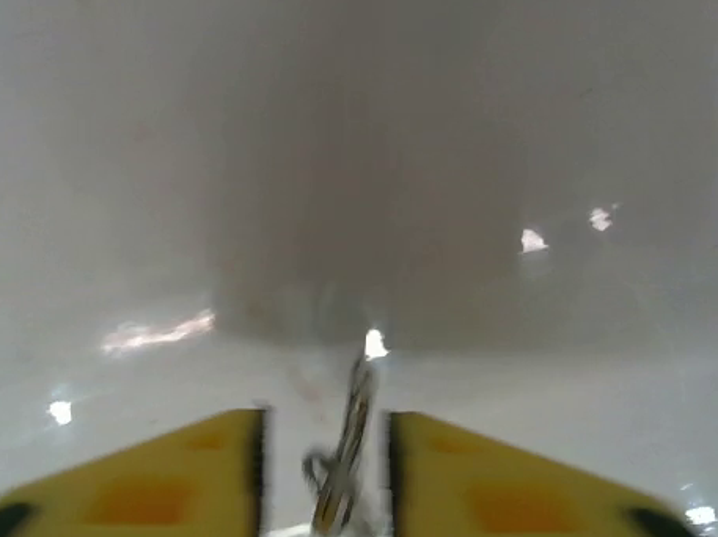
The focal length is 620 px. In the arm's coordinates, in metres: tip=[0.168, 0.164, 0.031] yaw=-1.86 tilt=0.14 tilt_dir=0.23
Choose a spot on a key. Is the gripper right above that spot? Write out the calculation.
Key: at (357, 432)
Spot straight below the gripper: (334, 376)
Gap right in the picture ~ 0.005 m
Gap up in the picture ~ -0.012 m
Picture right, in the arm's axes = (cos(yaw), sin(yaw)) = (cos(-1.86), sin(-1.86)) = (-0.285, -0.958)
Picture up, in the arm's axes = (-sin(yaw), cos(yaw)) = (0.958, -0.285)
Move = gap right * picture right + gap up * picture up = 0.005 * (-0.285, -0.958) + (-0.012) * (0.958, -0.285) = (-0.013, -0.001) m
Target = tip + move = (0.168, 0.164) + (-0.013, -0.001) = (0.155, 0.163) m
Length of the move = sqrt((-0.013)**2 + (-0.001)**2) = 0.013 m
Lined up (within 0.02 m)? 0.013 < 0.02, so yes
